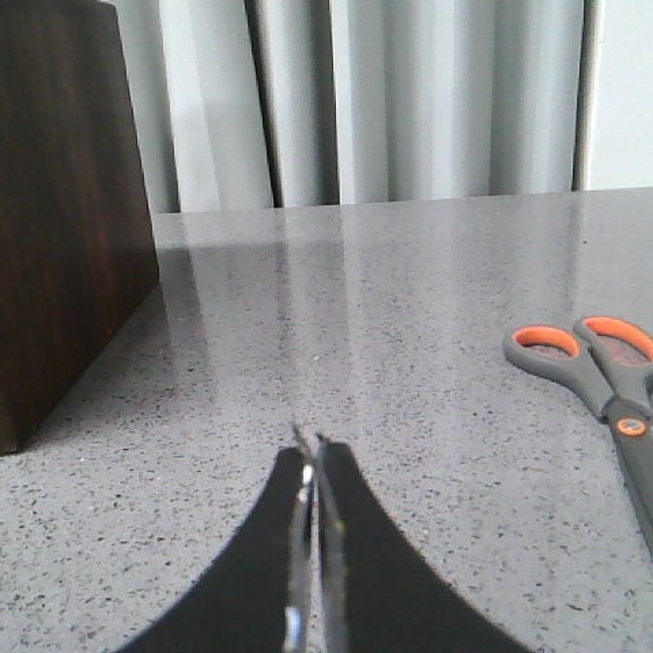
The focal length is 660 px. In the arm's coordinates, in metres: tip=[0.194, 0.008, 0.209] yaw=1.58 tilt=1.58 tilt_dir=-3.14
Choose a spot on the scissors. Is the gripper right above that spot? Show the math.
Scissors: at (614, 397)
Spot straight below the gripper: below the image
Gap right in the image ~ 0.133 m
Gap up in the image ~ 0.176 m
Image right, in the arm's axes = (cos(yaw), sin(yaw)) = (cos(1.58), sin(1.58)) = (-0.009, 1.000)
Image up, in the arm's axes = (-sin(yaw), cos(yaw)) = (-1.000, -0.009)
Move = gap right * image right + gap up * image up = 0.133 * (-0.009, 1.000) + 0.176 * (-1.000, -0.009) = (-0.177, 0.131) m
New position = tip + move = (0.194, 0.008) + (-0.177, 0.131) = (0.017, 0.139) m
Distance to move = sqrt((-0.177)**2 + 0.131**2) = 0.220 m
Lined up (within 0.02 m)? 0.220 >= 0.02, so no
